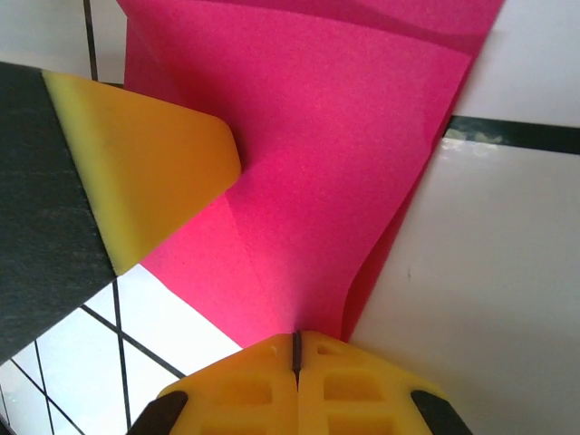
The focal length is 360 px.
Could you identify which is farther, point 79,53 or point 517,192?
point 79,53

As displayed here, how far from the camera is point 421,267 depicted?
0.072m

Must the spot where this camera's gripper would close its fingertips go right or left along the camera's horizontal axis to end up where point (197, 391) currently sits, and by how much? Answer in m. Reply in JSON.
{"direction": "left", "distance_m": 0.019}

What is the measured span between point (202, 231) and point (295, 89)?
5.1 cm

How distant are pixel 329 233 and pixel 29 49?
0.145 m

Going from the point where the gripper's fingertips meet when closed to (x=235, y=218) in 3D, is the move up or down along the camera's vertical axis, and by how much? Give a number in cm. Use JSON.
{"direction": "up", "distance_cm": 3.5}

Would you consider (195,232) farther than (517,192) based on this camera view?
Yes

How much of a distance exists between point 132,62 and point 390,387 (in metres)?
0.110

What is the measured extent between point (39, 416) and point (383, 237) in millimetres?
311

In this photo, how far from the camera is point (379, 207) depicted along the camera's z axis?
0.073 metres

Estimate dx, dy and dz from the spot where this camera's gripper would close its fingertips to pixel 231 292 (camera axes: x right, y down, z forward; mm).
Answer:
(-19, -13, 13)

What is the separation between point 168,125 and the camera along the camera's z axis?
7.1 cm

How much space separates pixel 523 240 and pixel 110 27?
0.124 metres

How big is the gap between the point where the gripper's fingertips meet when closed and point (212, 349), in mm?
39

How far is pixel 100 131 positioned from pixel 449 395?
86 mm

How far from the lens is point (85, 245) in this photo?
0.061 m

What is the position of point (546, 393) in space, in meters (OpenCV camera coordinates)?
(0.047, 0.031, 0.065)

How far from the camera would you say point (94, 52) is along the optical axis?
117 mm

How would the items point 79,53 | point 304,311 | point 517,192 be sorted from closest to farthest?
point 517,192 < point 304,311 < point 79,53

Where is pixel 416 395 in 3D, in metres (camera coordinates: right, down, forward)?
(0.022, 0.030, 0.061)

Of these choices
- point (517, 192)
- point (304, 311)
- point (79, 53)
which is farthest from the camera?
point (79, 53)

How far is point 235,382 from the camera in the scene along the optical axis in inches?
2.77

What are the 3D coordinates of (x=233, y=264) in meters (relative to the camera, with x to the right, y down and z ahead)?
(-0.016, 0.012, 0.102)

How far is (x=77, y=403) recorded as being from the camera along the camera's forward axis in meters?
0.208

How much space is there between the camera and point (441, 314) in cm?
7.2

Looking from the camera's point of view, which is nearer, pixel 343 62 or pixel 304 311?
pixel 343 62

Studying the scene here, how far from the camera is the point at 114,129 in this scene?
6.2 centimetres
